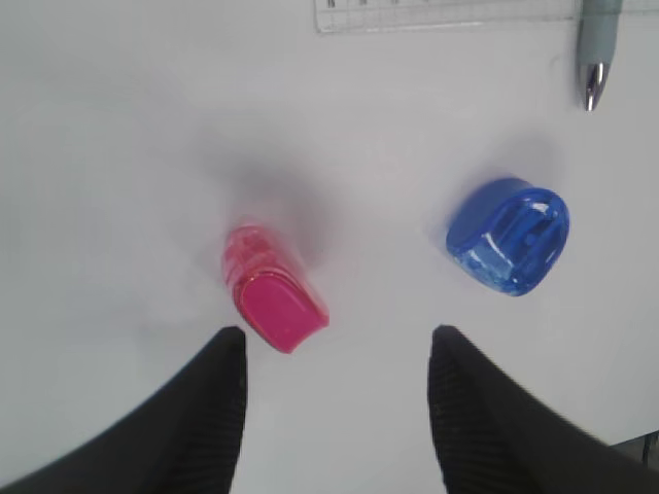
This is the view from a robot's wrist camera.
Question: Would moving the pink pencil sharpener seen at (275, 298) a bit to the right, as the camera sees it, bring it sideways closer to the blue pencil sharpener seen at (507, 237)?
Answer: Yes.

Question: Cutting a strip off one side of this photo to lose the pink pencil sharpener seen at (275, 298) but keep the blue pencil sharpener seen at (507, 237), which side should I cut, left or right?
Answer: Left.

